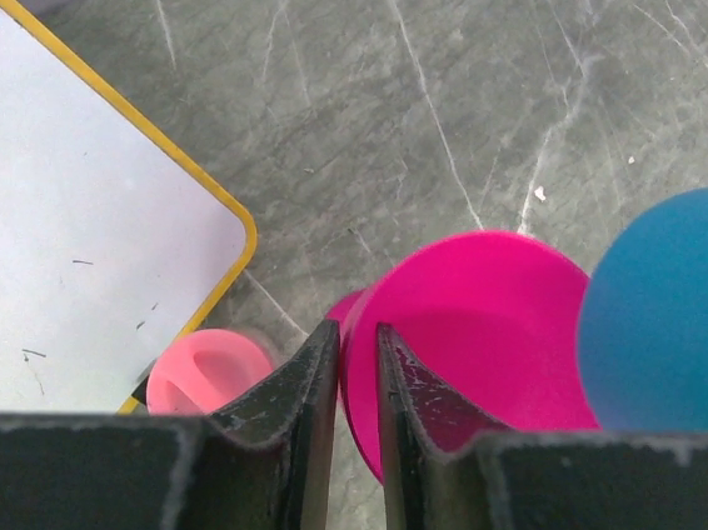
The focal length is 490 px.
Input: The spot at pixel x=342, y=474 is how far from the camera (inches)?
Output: 11.1 inches
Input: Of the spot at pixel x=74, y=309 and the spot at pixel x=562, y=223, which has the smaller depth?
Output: The spot at pixel x=74, y=309
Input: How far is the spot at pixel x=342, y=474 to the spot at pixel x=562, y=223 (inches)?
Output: 8.4 inches
